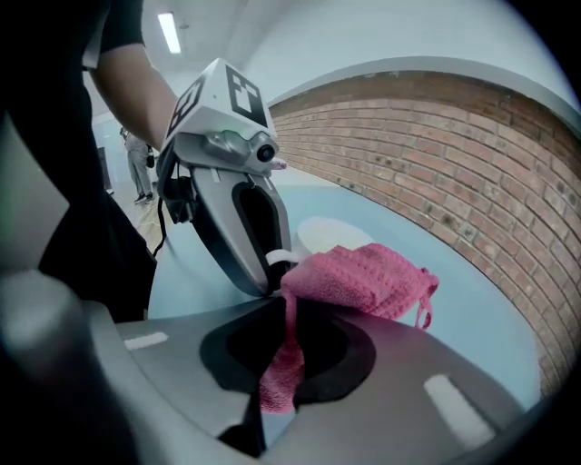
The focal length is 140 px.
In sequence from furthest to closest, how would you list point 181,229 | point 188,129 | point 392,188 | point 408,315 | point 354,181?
point 354,181 > point 392,188 > point 181,229 > point 408,315 > point 188,129

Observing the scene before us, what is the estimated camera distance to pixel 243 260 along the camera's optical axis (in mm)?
84

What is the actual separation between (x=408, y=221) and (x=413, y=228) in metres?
0.07

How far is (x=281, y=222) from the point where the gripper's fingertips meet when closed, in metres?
0.07

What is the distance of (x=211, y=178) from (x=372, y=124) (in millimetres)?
811

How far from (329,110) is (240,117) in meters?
1.00

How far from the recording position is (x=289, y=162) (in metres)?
1.24

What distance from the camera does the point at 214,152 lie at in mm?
81

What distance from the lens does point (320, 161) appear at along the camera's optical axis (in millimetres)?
898

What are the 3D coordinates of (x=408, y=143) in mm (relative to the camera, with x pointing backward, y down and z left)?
(-422, -372, -493)

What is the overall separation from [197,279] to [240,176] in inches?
6.25

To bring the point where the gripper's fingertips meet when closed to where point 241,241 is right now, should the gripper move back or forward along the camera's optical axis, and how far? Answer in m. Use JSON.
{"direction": "back", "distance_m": 0.021}

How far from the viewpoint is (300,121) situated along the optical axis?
3.212 ft

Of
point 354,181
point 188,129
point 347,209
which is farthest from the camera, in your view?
point 354,181

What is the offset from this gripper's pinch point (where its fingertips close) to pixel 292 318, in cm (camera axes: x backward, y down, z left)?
(0.6, 1.8, -0.6)

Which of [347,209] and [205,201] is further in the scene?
[347,209]

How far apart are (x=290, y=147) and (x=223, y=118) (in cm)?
131.4

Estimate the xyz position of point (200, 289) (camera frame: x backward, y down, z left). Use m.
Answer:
(-0.155, 0.078, 0.125)

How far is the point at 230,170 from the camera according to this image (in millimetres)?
96

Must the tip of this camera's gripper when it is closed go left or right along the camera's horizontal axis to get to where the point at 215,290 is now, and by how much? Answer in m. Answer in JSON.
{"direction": "left", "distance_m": 0.096}

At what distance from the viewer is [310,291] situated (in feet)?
0.32

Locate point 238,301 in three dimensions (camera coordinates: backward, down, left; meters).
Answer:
(-0.153, 0.087, 0.069)

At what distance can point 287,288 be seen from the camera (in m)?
0.10

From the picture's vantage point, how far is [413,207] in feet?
1.55

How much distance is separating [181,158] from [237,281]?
90mm

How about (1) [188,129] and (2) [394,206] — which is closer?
(1) [188,129]
